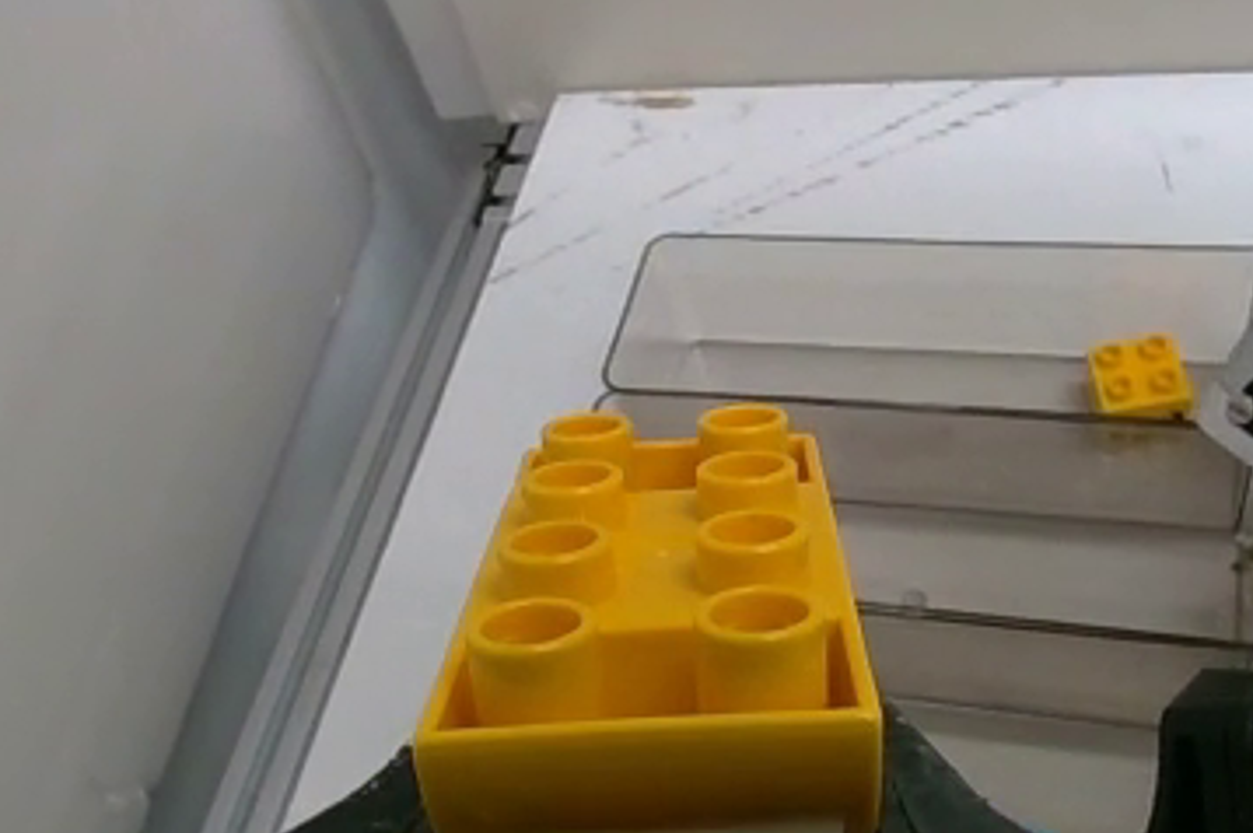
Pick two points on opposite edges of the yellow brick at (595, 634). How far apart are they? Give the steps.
Physical size ≈ 3.1 cm
Endpoints: (453, 643), (854, 618)
Size in pixels = √((854 - 453)² + (643 - 618)²) = 402 px
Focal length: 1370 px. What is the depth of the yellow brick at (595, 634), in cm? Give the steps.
Depth = focal length · physical size / size in pixels = 1370 · 3.1 / 402 = 10.6 cm
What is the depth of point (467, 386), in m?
0.58
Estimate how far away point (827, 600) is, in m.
0.11
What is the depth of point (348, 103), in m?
0.70
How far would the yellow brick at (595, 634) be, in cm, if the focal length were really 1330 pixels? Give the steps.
Depth = focal length · physical size / size in pixels = 1330 · 3.1 / 402 = 10.3 cm
